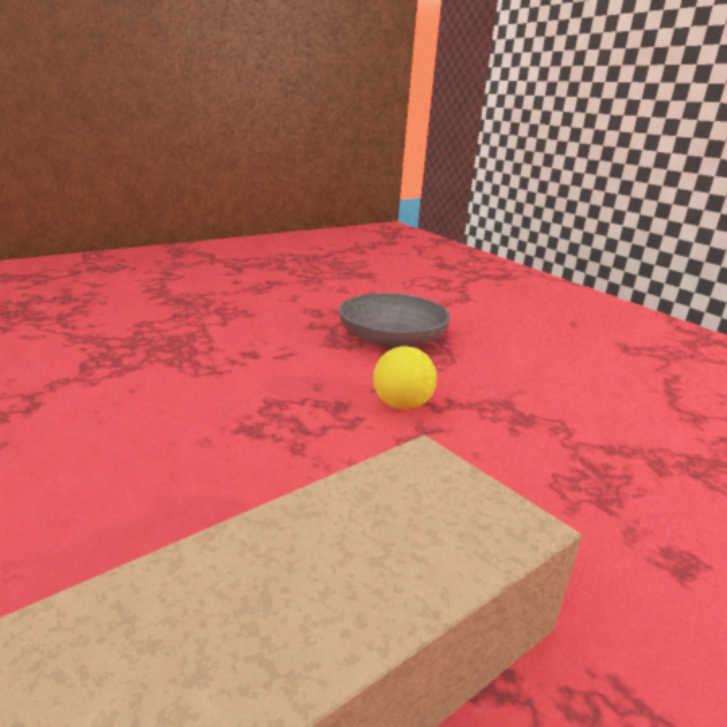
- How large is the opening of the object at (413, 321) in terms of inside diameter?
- ~9.0 centimeters
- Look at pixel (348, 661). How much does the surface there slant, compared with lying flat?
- ~0 degrees
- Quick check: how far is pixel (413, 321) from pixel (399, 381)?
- ~16.9 centimeters
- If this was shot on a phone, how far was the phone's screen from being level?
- ~64 degrees
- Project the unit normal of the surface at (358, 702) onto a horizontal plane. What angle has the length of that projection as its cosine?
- ~1 degree
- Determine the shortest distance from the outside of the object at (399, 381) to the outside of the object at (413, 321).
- ~5.1 centimeters
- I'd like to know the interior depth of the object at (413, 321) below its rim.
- ~2.1 centimeters
